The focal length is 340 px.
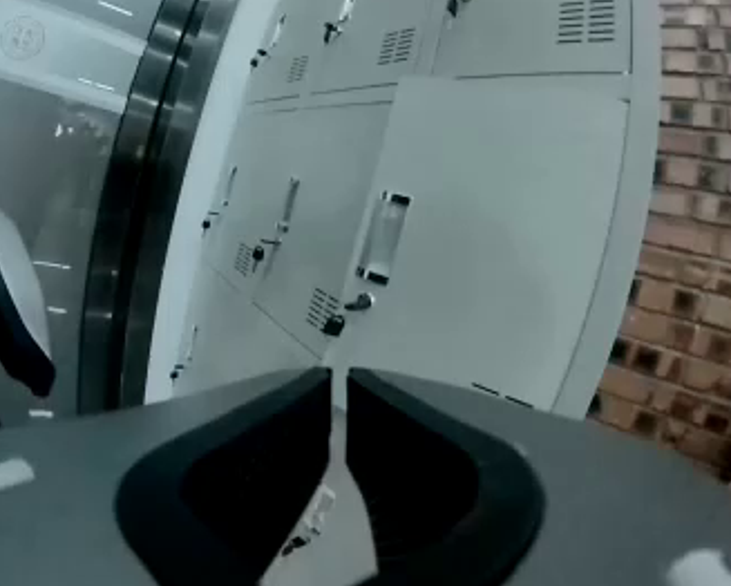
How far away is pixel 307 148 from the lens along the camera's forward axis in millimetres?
586

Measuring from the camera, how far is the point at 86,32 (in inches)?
22.94

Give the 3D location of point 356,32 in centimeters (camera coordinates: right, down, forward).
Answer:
(-0.9, -47.9, 50.5)

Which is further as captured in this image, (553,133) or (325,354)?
(325,354)

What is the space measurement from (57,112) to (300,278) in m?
0.876

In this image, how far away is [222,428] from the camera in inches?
2.72

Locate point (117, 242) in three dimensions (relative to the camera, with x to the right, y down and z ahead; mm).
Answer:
(-751, -115, 873)

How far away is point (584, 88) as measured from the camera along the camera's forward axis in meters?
0.282

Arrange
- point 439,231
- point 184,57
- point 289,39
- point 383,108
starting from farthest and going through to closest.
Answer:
point 184,57
point 289,39
point 383,108
point 439,231

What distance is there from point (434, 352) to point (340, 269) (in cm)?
19.4

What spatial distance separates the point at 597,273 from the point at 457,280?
14.9 centimetres

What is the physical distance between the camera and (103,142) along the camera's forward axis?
2.468ft

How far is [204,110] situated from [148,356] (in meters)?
0.712

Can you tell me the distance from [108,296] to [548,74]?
3.973 ft

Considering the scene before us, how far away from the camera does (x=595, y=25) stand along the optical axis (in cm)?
26.0

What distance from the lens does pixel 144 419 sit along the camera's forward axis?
0.066 m

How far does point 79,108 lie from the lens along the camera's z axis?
2.194 feet

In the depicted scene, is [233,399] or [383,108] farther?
[383,108]

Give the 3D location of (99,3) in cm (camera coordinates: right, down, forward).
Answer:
(-78.3, -78.7, 56.3)

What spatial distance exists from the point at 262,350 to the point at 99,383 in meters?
0.781

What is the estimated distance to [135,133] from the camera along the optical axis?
0.787 metres

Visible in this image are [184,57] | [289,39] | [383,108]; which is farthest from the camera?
[184,57]

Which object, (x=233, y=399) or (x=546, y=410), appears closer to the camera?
(x=233, y=399)
